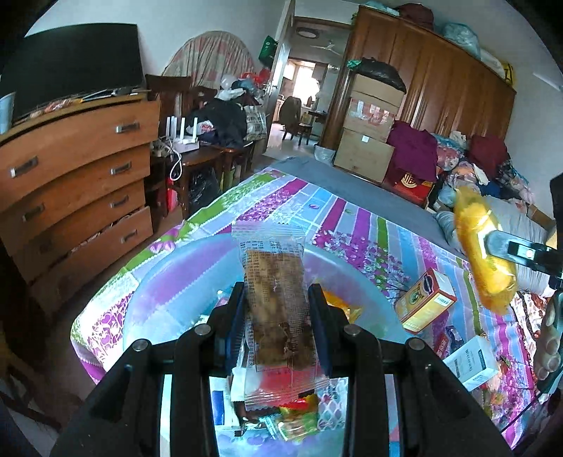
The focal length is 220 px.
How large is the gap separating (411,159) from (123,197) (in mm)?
1881

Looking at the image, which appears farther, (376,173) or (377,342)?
(376,173)

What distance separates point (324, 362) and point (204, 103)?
1934mm

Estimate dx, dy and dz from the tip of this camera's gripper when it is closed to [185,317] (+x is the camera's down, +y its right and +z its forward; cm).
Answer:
(10.0, -15.4, 18.1)

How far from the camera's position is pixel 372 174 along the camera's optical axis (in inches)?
61.98

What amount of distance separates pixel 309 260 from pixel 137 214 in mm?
984

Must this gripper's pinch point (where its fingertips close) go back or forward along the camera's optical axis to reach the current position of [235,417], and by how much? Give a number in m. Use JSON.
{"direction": "forward", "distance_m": 0.055}

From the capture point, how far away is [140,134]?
2.171ft

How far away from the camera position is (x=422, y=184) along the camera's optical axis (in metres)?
1.479

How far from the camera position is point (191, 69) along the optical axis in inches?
46.32

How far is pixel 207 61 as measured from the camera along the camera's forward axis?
1.259 meters

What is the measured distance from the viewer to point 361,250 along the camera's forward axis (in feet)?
2.045

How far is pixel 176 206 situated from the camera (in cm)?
139.4

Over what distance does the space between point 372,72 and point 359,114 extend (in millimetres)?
399

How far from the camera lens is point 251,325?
0.344 feet

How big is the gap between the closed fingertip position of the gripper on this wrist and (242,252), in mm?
34

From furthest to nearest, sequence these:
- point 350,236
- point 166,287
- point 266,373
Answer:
point 350,236 > point 166,287 > point 266,373

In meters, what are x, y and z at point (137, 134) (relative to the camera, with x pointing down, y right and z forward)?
(-0.396, -0.559, 0.646)

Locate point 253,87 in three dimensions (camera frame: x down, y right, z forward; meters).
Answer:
(-1.337, -0.243, 1.628)

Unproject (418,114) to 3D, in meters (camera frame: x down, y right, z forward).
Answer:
(-1.156, 1.323, 1.525)

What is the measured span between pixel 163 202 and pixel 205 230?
3.364 feet

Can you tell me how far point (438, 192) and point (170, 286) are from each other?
1.987 meters

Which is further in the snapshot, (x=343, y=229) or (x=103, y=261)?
(x=103, y=261)

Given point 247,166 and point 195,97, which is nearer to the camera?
point 195,97

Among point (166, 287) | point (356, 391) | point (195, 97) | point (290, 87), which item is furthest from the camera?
point (290, 87)

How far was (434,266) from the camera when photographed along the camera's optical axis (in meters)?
0.660

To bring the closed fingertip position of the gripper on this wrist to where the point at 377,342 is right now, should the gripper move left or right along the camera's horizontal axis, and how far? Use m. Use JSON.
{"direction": "right", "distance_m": 0.037}
